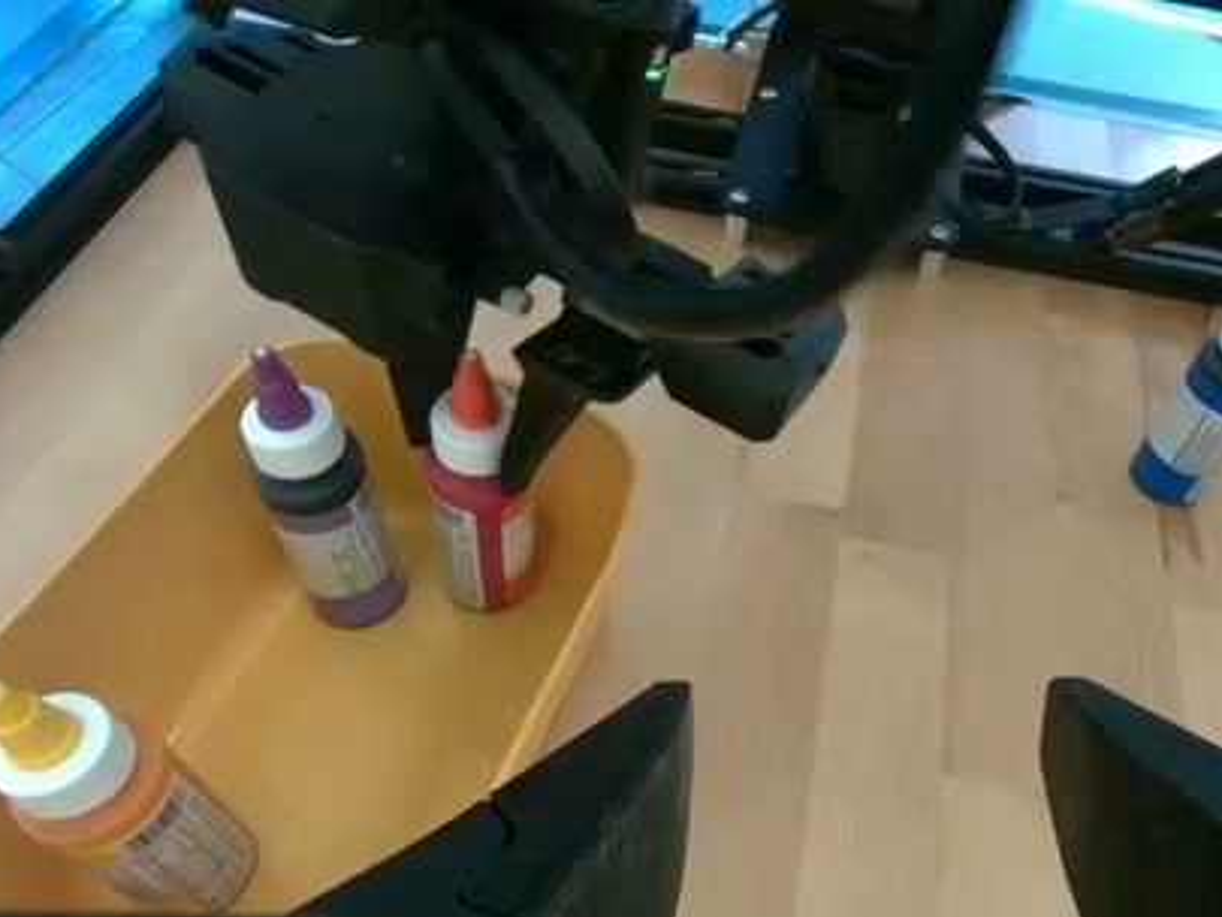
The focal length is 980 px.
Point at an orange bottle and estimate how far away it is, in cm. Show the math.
Location: (110, 800)
Opposite edges: (67, 853), (140, 742)
Size in pixels = sqrt((140 - 67)**2 + (853 - 742)**2) = 133 px
Physical size ~ 3.1 cm
Depth = focal length * physical size / size in pixels = 980 * 3.1 / 133 = 22.8 cm
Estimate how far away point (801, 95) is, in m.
0.554
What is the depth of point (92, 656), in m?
0.292
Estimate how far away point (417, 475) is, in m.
0.380
